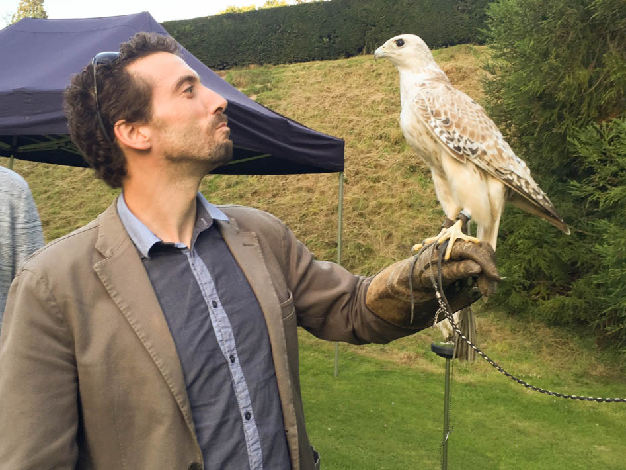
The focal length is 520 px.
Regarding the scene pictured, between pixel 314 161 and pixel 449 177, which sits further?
pixel 314 161

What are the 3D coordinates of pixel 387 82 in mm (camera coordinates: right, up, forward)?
(1778, 3625, 12302)

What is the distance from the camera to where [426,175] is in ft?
31.5

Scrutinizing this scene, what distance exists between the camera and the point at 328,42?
14.8 metres

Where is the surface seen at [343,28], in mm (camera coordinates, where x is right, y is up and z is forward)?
(849, 5763, 14433)

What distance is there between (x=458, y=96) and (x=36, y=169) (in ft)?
48.3

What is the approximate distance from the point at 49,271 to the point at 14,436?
328mm

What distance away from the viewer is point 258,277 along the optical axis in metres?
1.30

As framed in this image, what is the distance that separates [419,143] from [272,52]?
1501 centimetres

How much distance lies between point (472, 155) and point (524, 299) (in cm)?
519

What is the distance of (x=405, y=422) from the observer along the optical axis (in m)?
4.54

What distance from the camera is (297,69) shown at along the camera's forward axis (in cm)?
1487

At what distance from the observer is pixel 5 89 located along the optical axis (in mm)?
3108

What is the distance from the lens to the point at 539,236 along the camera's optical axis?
6125 millimetres

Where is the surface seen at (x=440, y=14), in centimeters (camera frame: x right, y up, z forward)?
(313, 540, 1266)

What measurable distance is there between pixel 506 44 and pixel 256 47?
11.6 m

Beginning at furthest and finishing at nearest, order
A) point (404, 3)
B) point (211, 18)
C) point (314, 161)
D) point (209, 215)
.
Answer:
point (211, 18) > point (404, 3) > point (314, 161) > point (209, 215)

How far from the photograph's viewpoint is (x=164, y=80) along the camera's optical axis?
1.27 metres

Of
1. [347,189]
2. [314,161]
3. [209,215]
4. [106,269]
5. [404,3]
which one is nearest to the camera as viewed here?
[106,269]

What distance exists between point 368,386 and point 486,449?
59.5 inches

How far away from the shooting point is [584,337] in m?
6.30

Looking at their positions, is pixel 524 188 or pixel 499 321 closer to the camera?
pixel 524 188

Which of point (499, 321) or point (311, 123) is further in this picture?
point (311, 123)
